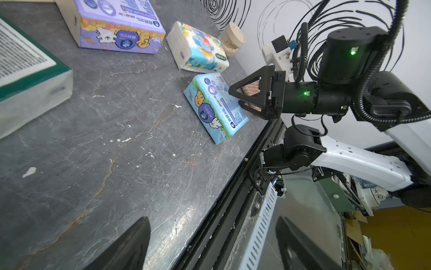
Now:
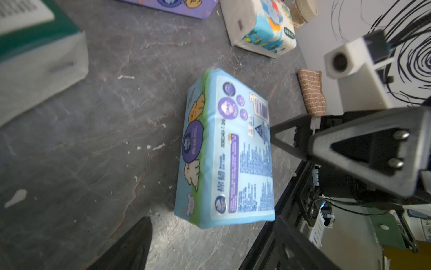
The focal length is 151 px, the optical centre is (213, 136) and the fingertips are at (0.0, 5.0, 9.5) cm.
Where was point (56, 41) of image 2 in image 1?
[57, 75]
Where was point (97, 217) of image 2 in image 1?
[85, 185]
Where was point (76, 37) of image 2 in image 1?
[67, 73]
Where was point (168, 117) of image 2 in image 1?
[132, 120]
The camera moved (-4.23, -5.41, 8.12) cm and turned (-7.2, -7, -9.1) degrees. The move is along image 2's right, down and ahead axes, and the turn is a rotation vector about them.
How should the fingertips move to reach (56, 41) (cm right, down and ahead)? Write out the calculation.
In image 1: (57, 75)
Lens distortion: small
Corrected for the turn = (57, 75) rotated by (7.2, 7, 9.1) degrees = (94, 38)
Disparity in x = 94 - 56 = 38 px
Pixels from centre = 94 - 213 = -119 px
Depth = (focal length × move right - pixels from centre × move ahead) / disparity = (151 × (-4.23) - (-119) × 8.12) / 38 = (-638.73 - (-966.28)) / 38 = 327.55 / 38 = 8.6 cm
Right of the camera ≈ -9.0 cm
Down from the camera ≈ -5.1 cm
Offset = (right, down, depth) - fingertips = (-9.0, -5.1, 8.6) - (0.0, 5.0, 9.5) = (-9.0, -10.1, -0.9) cm
Between the fingers? no
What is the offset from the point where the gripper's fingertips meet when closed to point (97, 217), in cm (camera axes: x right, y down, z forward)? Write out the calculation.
In image 1: (85, 185)
Lens distortion: small
Corrected for the turn = (85, 185) rotated by (7.2, 7, 9.1) degrees = (112, 144)
Disparity in y = 144 - 217 = -73 px
Pixels from centre = 144 - 136 = 8 px
Depth = (focal length × move down - pixels from centre × move ahead) / disparity = (151 × (-5.41) - 8 × 8.12) / (-73) = (-816.91 - 64.96) / (-73) = -881.87 / (-73) = 12.1 cm
Right of the camera ≈ -9.3 cm
Down from the camera ≈ 6.0 cm
Offset = (right, down, depth) - fingertips = (-9.3, 6.0, 12.1) - (0.0, 5.0, 9.5) = (-9.3, 1.0, 2.6) cm
Between the fingers? no
